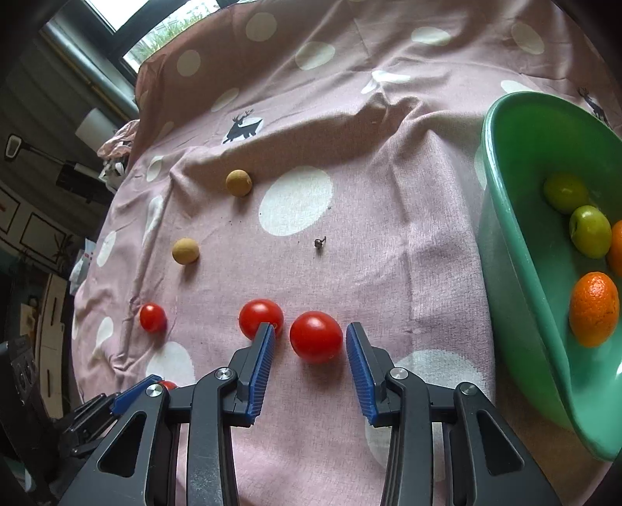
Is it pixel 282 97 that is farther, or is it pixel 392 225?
pixel 282 97

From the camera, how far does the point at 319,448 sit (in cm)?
10.9

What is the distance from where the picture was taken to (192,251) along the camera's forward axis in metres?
0.202

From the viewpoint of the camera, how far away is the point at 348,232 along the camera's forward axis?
0.534 ft

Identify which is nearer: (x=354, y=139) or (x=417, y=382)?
(x=417, y=382)

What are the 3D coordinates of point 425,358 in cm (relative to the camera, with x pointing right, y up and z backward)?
(5.4, -4.3, -9.7)

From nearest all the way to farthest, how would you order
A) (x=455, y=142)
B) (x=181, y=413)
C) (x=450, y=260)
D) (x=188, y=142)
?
(x=181, y=413), (x=450, y=260), (x=455, y=142), (x=188, y=142)

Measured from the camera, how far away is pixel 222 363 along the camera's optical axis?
0.515 ft

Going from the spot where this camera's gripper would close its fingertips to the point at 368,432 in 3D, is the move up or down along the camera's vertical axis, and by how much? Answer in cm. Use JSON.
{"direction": "down", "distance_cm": 5.1}

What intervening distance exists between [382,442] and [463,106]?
0.286m

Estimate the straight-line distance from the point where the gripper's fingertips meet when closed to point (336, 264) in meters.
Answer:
0.049

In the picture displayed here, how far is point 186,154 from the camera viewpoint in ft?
0.841

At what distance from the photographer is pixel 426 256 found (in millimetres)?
113

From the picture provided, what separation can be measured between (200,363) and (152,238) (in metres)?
0.143

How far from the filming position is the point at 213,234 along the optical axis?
0.216 metres

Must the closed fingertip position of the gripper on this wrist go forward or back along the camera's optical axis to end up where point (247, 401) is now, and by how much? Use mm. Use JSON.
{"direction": "back", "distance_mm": 57}

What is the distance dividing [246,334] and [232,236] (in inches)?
3.93

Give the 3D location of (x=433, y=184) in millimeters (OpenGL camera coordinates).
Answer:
(73, 49, -123)

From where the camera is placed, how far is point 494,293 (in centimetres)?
7.9

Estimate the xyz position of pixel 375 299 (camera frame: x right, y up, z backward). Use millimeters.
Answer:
(37, -18, -130)

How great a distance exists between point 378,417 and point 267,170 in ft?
0.705

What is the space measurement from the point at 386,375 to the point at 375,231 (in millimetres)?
98

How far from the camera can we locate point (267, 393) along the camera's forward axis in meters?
0.136

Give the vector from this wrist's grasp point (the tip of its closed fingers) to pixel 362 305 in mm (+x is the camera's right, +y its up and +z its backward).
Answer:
(29, 14, -5)

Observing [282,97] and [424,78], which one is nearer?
[424,78]

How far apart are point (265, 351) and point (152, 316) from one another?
0.146 metres

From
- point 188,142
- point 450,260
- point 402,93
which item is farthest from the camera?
point 188,142
